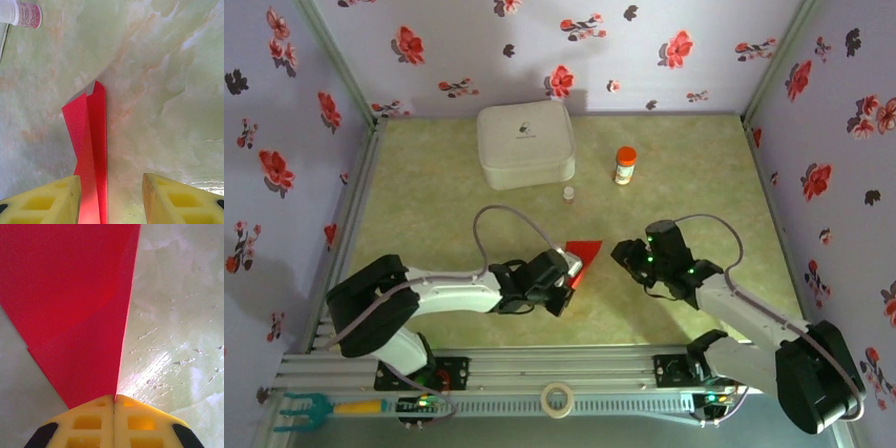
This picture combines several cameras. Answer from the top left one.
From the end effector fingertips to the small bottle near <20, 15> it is 224 millimeters.
